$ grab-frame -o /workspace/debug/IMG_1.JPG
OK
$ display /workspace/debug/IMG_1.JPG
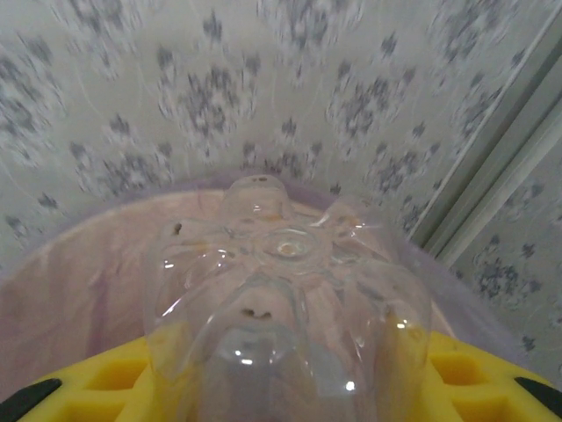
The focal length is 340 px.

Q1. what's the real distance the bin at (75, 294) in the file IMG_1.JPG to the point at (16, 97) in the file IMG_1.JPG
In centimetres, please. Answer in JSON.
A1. {"result_cm": 12.0}

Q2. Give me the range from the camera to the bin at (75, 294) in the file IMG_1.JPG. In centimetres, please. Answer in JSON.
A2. {"result_cm": 20.7}

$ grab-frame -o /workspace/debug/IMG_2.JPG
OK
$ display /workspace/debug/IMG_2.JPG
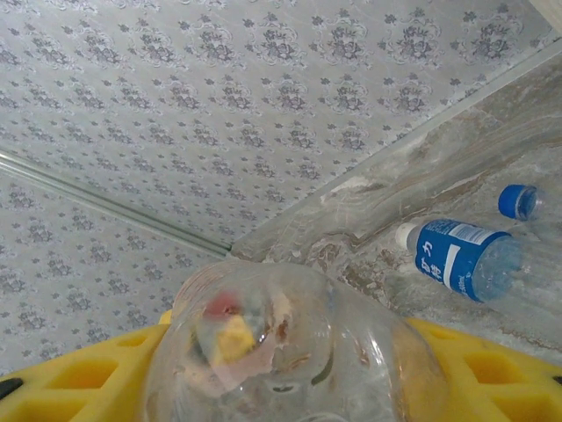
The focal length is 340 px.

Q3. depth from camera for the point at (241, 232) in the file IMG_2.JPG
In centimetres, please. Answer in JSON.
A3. {"result_cm": 91.0}

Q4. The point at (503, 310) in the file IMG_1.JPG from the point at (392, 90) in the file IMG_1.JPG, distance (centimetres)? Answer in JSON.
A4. {"result_cm": 24.7}

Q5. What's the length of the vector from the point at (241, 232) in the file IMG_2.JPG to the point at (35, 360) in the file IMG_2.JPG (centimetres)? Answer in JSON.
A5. {"result_cm": 50.5}

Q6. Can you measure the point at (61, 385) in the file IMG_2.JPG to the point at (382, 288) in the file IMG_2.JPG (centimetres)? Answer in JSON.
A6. {"result_cm": 41.3}

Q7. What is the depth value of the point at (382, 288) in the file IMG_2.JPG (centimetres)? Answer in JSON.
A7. {"result_cm": 43.5}

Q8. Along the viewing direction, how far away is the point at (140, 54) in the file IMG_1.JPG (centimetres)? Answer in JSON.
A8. {"result_cm": 19.5}

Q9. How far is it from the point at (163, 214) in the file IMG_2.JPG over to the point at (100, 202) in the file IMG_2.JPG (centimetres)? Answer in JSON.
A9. {"result_cm": 15.0}

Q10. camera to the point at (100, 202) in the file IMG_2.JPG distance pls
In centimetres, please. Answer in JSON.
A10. {"result_cm": 83.1}

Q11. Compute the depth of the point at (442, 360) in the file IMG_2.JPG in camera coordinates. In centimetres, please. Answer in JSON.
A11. {"result_cm": 7.0}

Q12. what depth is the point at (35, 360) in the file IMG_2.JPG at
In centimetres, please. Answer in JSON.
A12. {"result_cm": 66.5}

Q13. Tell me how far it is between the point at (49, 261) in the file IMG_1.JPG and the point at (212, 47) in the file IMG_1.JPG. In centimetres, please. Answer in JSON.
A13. {"result_cm": 15.5}

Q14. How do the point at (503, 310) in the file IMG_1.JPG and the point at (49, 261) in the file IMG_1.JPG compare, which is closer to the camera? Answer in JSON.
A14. {"result": "point at (49, 261) in the file IMG_1.JPG"}

